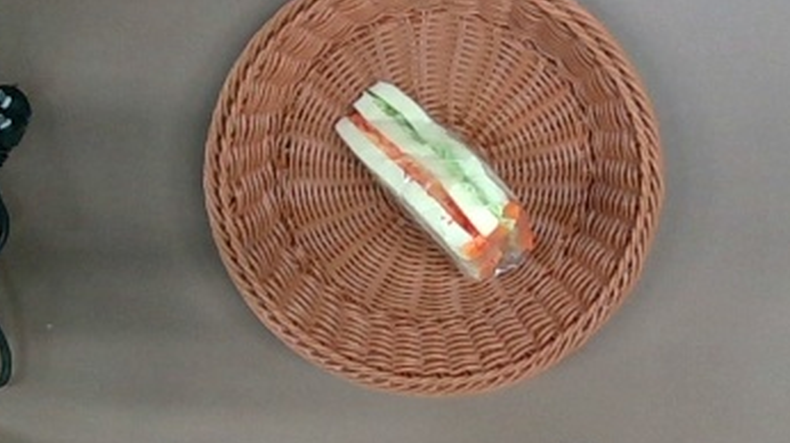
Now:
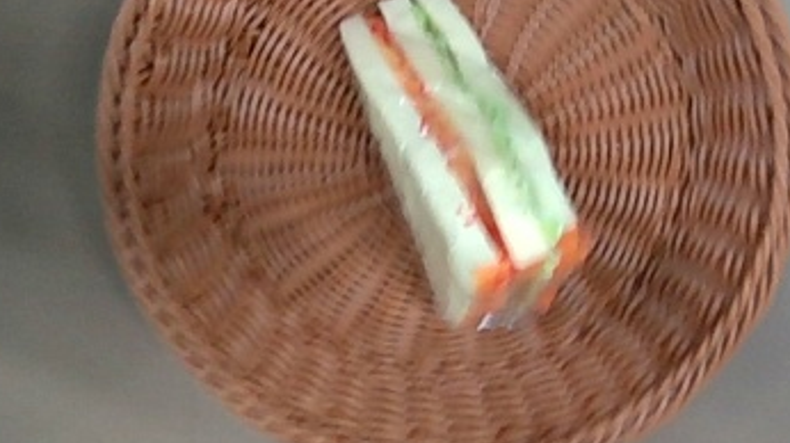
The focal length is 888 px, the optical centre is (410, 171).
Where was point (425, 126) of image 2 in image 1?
[407, 174]
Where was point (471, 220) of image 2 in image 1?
[451, 220]
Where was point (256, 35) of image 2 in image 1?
[287, 151]
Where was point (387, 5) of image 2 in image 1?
[358, 104]
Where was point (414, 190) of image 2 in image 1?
[415, 213]
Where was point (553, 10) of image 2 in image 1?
[461, 63]
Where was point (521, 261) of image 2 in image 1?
[486, 232]
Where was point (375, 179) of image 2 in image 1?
[396, 209]
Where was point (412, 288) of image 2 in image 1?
[446, 265]
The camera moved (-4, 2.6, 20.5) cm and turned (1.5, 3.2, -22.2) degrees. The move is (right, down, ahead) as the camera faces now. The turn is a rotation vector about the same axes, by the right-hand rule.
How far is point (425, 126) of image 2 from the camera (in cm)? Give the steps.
Same point in image 1: (407, 174)
Lens distortion: small
Corrected for the turn = (407, 174) rotated by (-1.5, -3.2, 22.2) degrees = (353, 186)
Disparity in x = 353 - 425 = -72 px
Pixels from centre = 353 - 410 = -57 px
Depth = (focal length * move right - pixels from centre * move ahead) / disparity = (888 * (-4) - (-57) * 20.5) / (-72) = (-3552 - (-1168.5)) / (-72) = -2383.5 / (-72) = 33.1 cm
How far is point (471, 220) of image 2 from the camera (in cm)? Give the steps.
Same point in image 1: (451, 220)
Lens distortion: small
Corrected for the turn = (451, 220) rotated by (-1.5, -3.2, 22.2) degrees = (377, 245)
Disparity in x = 377 - 471 = -94 px
Pixels from centre = 377 - 410 = -33 px
Depth = (focal length * move right - pixels from centre * move ahead) / disparity = (888 * (-4) - (-33) * 20.5) / (-94) = (-3552 - (-676.5)) / (-94) = -2875.5 / (-94) = 30.6 cm
